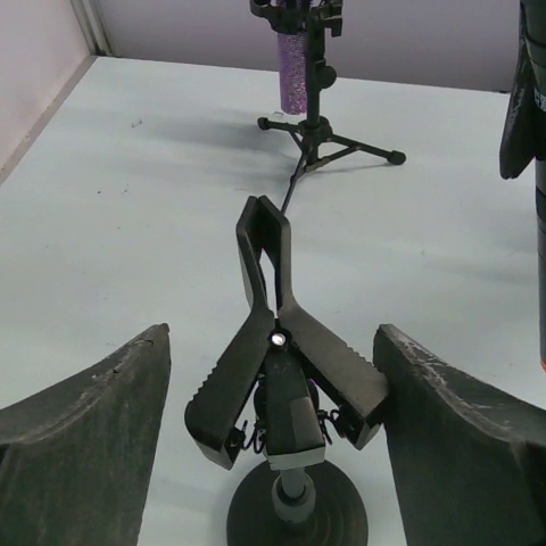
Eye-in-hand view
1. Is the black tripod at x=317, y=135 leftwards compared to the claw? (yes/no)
No
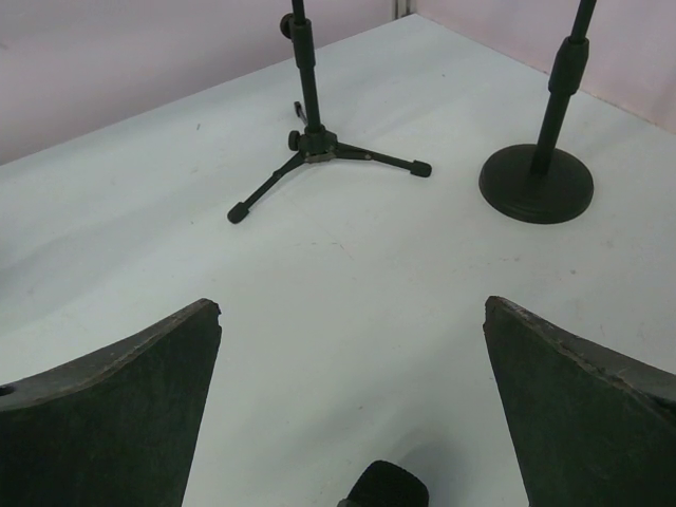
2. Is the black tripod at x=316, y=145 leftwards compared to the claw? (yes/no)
Yes
